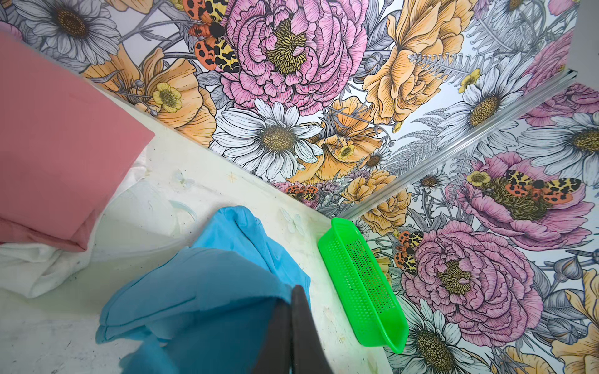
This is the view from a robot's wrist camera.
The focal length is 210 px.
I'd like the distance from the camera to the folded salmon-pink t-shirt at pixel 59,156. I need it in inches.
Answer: ~9.3 inches
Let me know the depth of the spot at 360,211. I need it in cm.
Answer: ~99.1 centimetres
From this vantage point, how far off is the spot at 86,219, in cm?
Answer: ~23.4 centimetres
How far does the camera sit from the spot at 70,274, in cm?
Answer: ~22.3 centimetres
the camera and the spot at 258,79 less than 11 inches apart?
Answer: Nope
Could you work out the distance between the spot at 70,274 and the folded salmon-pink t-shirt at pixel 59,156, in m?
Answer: ~0.123 metres
